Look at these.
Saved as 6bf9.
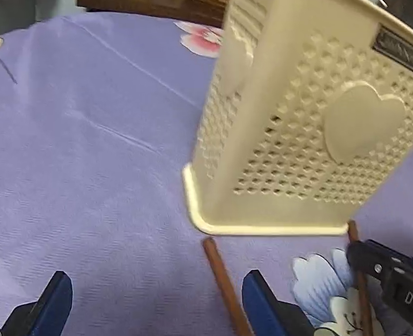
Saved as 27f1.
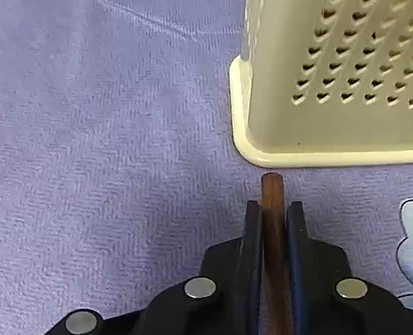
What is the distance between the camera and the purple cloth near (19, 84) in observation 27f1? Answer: 16.5 centimetres.
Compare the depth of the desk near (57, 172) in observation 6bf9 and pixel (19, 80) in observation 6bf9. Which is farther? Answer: Pixel (19, 80) in observation 6bf9.
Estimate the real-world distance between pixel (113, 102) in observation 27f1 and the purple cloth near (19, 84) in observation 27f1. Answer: 4.9 centimetres.
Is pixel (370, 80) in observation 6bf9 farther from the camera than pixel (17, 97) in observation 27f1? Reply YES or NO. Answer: NO.
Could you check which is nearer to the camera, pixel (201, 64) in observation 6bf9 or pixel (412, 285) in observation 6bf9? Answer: Pixel (412, 285) in observation 6bf9.
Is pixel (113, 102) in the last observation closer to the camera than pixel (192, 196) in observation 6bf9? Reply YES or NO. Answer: YES.
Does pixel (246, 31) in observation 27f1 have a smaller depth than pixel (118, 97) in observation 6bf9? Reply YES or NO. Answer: YES.
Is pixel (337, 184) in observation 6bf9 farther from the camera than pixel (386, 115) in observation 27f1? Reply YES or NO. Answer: YES.
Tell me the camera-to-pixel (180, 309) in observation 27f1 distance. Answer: 7.9 centimetres.
